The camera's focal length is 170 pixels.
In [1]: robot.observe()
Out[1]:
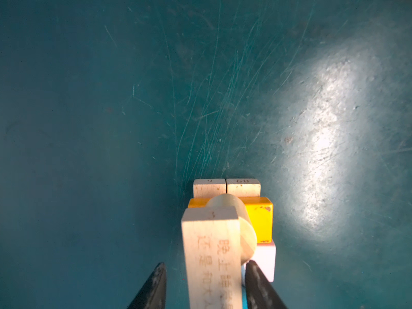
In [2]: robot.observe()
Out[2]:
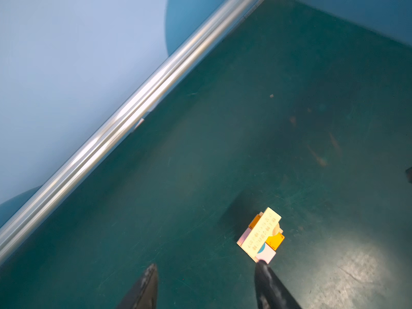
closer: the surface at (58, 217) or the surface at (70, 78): The surface at (70, 78).
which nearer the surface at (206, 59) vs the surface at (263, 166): The surface at (263, 166).
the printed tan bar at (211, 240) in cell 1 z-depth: 7.5 centimeters.
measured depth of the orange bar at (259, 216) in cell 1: 11.6 centimeters.
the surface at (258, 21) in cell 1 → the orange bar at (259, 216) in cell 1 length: 12.6 centimeters.
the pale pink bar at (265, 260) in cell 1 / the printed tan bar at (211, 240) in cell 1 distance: 6.7 centimeters.
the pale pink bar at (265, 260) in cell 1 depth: 11.7 centimeters.
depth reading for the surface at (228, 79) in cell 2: 46.6 centimeters.
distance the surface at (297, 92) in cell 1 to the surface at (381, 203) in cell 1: 11.2 centimeters.
